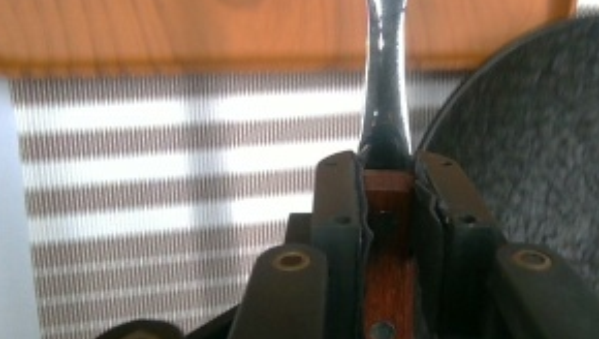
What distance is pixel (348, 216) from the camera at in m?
0.080 meters
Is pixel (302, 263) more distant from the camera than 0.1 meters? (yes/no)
no
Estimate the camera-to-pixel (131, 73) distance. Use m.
0.191 meters
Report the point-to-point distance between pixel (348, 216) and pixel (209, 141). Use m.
0.128 meters
